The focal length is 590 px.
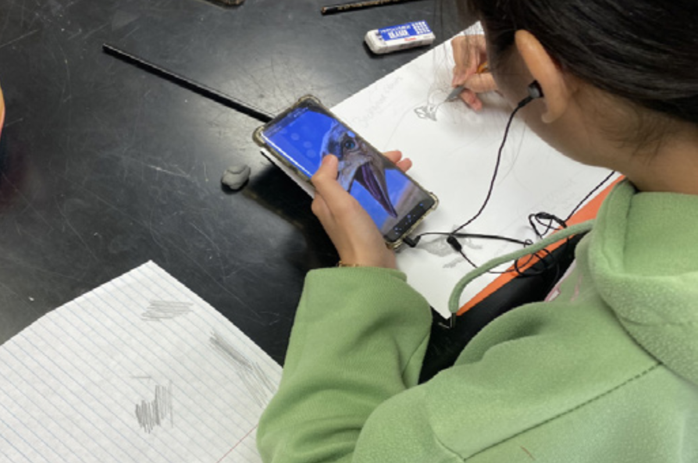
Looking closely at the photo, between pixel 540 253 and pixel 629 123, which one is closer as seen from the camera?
pixel 629 123

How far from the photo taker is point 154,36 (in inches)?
30.3

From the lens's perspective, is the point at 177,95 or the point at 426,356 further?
the point at 177,95

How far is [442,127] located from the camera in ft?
2.44

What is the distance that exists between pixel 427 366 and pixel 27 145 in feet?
1.67

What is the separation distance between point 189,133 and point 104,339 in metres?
0.26

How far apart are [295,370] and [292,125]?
0.28m

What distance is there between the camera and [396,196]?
67cm

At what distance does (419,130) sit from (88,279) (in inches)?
16.4

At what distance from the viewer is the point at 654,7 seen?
28 centimetres

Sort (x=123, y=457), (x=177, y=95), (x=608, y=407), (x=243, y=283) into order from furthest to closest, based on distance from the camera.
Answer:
(x=177, y=95) → (x=243, y=283) → (x=123, y=457) → (x=608, y=407)

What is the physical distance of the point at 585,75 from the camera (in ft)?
1.08

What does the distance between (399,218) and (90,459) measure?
14.9 inches

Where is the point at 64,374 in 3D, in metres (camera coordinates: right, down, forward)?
(-0.26, 0.13, 0.54)

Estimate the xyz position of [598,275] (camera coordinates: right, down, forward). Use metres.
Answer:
(0.15, 0.03, 0.35)

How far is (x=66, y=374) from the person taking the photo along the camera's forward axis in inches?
21.4

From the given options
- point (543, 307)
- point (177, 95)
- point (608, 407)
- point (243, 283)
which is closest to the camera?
point (608, 407)

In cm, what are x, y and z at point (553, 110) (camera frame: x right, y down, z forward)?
(13, -7, 37)

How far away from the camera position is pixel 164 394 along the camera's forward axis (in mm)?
544

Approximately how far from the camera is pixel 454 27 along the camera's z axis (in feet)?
1.57

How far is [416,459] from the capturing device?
1.27ft

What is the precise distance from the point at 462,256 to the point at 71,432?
0.42 meters

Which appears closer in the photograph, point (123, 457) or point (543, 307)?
point (543, 307)
